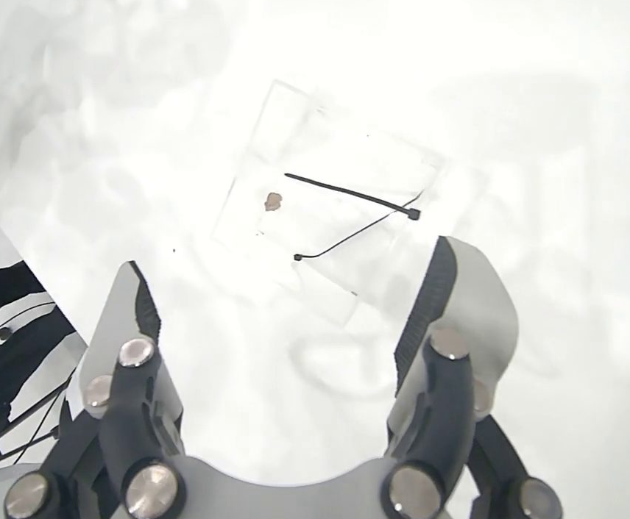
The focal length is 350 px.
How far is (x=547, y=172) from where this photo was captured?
0.169m

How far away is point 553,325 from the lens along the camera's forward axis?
0.182m

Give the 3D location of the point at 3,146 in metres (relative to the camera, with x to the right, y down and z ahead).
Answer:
(-0.324, -0.114, 0.333)

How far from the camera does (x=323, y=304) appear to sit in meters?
0.229

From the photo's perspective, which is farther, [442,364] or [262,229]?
[262,229]

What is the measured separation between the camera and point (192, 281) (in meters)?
0.268

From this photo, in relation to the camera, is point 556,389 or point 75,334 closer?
point 556,389

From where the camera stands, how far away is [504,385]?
0.649 ft

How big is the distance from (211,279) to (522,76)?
0.745ft

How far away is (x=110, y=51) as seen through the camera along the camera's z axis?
0.842 ft

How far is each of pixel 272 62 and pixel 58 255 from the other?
0.909 ft

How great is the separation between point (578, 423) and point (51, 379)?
1.488 m

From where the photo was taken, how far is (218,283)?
10.17 inches

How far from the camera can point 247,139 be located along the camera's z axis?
0.743ft

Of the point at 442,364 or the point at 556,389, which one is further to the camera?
the point at 556,389

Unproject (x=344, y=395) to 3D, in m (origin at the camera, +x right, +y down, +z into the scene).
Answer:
(0.018, 0.088, 0.237)

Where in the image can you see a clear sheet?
(308, 141)

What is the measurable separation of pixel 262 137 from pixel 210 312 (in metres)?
0.134
